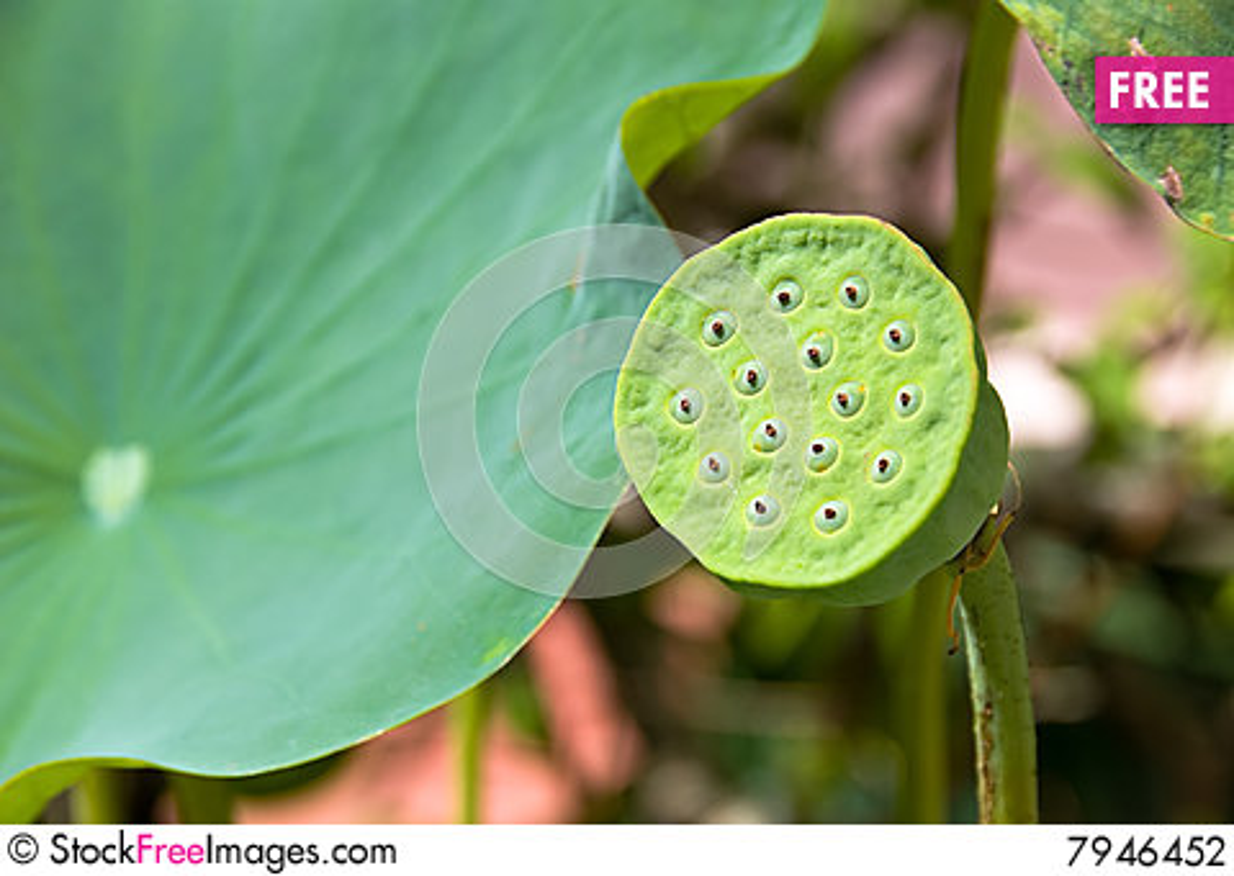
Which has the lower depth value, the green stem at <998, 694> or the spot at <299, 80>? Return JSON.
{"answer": "green stem at <998, 694>"}
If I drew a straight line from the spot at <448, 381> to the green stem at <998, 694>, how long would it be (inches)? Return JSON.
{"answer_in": 7.0}
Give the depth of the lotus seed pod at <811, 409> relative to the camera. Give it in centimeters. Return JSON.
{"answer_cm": 42.4}
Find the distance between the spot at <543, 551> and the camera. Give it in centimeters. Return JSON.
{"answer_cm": 50.8}
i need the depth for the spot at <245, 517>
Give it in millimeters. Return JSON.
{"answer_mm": 624}
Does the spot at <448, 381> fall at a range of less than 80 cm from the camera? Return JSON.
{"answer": true}
